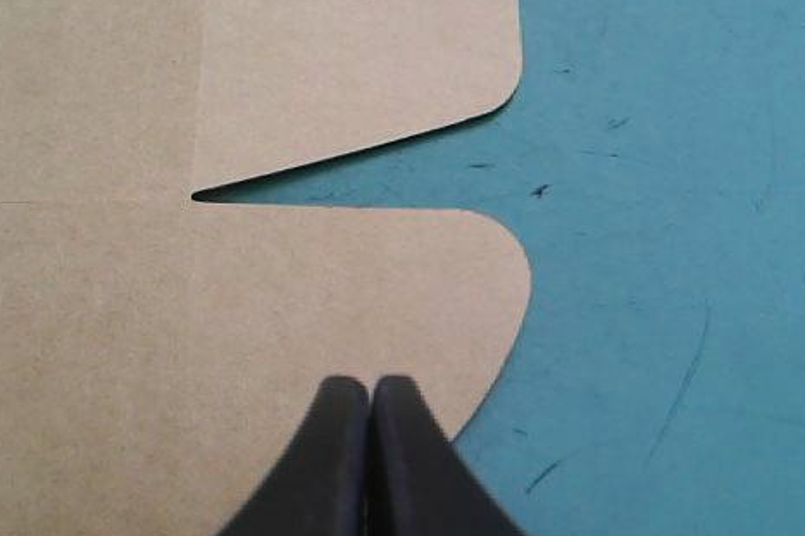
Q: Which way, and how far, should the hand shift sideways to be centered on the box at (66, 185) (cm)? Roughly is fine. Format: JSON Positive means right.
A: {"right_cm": -9}
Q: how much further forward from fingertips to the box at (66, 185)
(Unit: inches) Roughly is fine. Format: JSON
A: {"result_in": 5}
